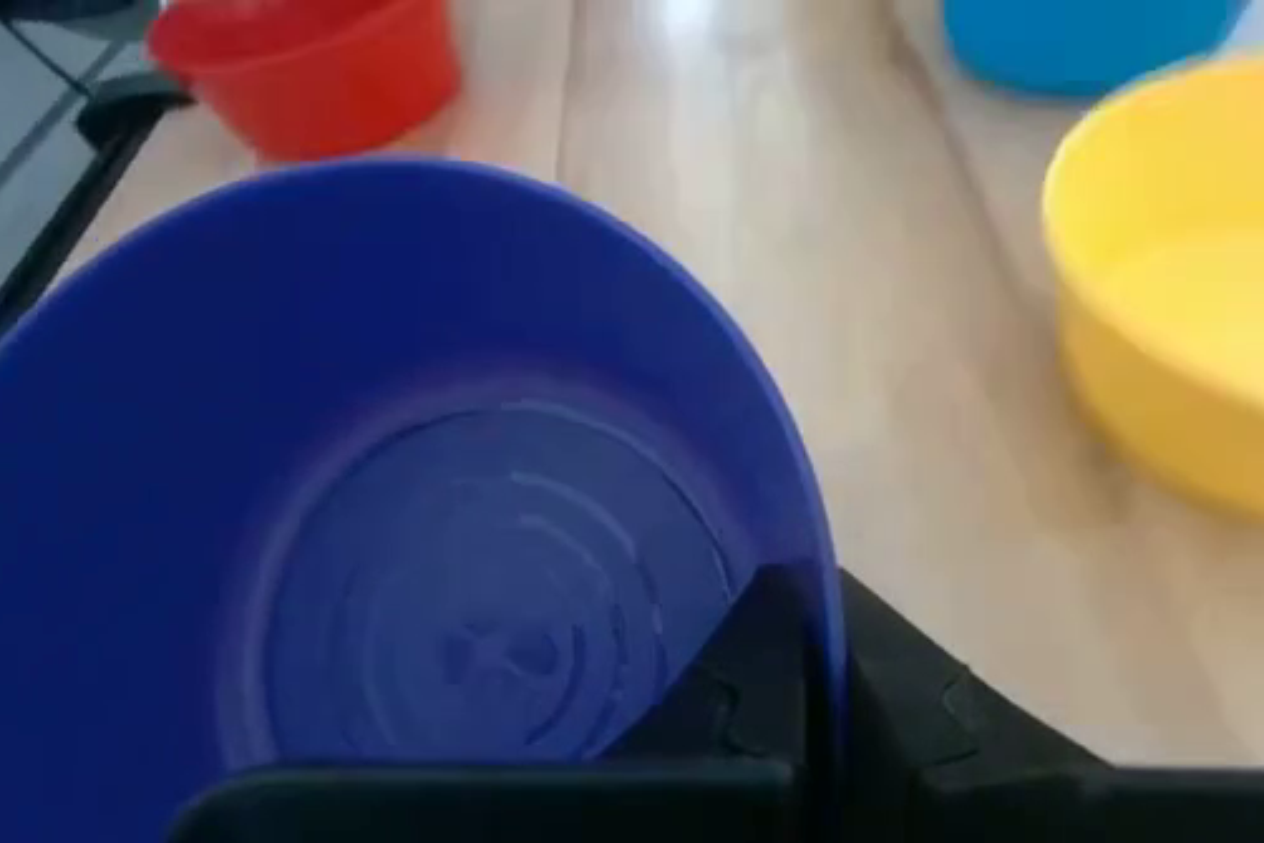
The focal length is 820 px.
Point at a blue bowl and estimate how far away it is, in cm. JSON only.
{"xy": [1036, 46], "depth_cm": 25.4}
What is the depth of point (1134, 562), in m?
0.17
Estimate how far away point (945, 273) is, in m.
0.24
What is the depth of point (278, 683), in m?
0.13
